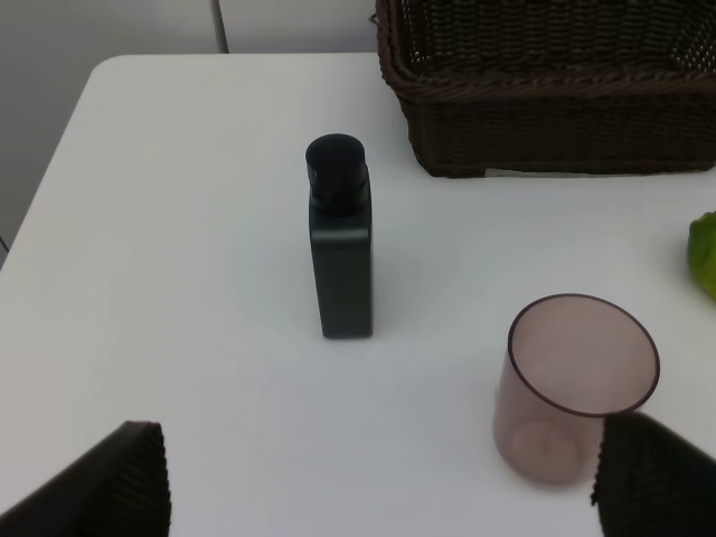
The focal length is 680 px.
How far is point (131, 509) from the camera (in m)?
0.106
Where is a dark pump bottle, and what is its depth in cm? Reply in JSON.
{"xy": [339, 206], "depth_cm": 35.2}
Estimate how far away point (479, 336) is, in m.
0.438
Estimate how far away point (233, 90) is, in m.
0.612
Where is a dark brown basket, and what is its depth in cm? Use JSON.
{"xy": [587, 86], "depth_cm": 44.2}
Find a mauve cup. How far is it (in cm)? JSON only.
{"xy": [583, 358], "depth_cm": 35.0}
